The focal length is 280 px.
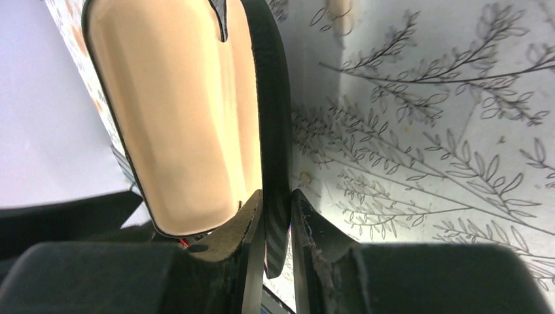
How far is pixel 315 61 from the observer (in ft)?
0.408

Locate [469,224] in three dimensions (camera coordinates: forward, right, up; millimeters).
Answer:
(107, 72, -25)

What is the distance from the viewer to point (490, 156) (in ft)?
0.299

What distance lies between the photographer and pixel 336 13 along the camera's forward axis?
10.7cm

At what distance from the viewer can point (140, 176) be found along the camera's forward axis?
166mm

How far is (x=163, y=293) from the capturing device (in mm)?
32

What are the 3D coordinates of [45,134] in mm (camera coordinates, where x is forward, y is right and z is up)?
(543, -456, 50)

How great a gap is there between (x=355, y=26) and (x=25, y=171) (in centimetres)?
68.7

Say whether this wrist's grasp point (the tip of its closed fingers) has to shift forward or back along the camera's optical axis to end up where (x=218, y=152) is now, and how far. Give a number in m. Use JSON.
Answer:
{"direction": "forward", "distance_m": 0.028}

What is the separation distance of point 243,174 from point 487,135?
0.133 meters

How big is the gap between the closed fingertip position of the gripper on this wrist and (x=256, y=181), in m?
0.035

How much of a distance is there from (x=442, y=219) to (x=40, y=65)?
0.654 metres

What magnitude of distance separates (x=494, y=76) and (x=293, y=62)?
80 millimetres

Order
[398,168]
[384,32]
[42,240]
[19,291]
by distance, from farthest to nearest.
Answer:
[42,240] → [398,168] → [384,32] → [19,291]

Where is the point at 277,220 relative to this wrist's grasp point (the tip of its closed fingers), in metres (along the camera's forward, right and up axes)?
(-0.021, -0.001, -0.009)

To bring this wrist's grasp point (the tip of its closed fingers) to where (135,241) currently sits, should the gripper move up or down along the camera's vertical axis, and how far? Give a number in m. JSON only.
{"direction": "down", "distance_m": 0.025}

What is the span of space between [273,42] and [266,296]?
287 millimetres

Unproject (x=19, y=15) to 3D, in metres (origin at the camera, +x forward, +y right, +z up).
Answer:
(0.459, -0.426, 0.236)

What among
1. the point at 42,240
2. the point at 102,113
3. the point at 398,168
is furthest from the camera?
the point at 102,113

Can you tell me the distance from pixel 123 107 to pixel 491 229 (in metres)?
0.167

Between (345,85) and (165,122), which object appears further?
(165,122)

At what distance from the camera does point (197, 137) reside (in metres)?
0.167

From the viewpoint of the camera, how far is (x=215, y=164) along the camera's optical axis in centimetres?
18.1

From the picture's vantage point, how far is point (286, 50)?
13.3cm

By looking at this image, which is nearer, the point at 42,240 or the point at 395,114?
the point at 395,114

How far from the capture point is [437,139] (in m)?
0.101

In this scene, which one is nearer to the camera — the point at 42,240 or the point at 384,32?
the point at 384,32
